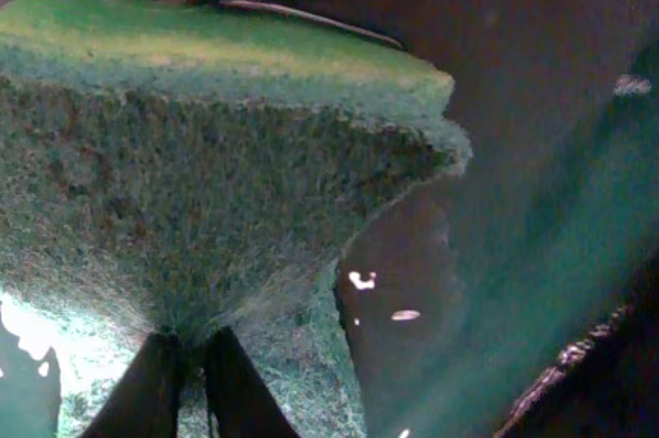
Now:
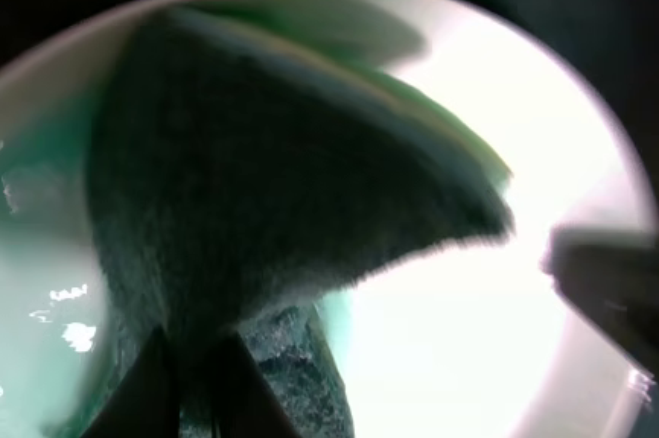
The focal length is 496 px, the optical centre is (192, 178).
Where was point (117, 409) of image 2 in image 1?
on the gripper
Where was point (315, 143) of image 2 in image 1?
moved
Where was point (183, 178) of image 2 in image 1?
moved
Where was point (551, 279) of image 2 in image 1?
out of view
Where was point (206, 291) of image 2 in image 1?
moved
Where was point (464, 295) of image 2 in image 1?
out of view
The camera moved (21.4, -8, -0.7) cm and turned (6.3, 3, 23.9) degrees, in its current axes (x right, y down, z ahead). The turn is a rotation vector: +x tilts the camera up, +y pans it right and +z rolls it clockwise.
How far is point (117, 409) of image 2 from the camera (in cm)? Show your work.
Same point in image 1: it moves with the camera, so can't triangulate
Depth by eye ≈ 6.3 cm
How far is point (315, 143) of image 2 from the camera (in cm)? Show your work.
Same point in image 1: it moved, so can't triangulate
Depth by eye ≈ 9.1 cm
